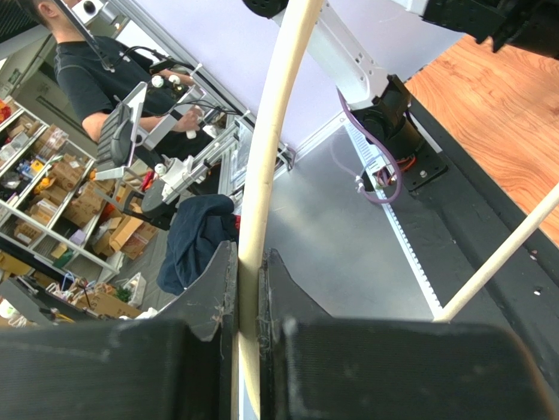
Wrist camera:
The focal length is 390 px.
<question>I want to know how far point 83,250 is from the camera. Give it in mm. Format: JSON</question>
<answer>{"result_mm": 4090}</answer>
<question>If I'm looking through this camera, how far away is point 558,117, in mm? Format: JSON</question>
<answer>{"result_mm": 548}</answer>
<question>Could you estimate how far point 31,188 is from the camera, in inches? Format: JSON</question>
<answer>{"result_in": 156.1}</answer>
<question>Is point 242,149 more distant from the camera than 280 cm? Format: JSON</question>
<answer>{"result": false}</answer>
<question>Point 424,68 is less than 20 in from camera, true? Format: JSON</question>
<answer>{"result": false}</answer>
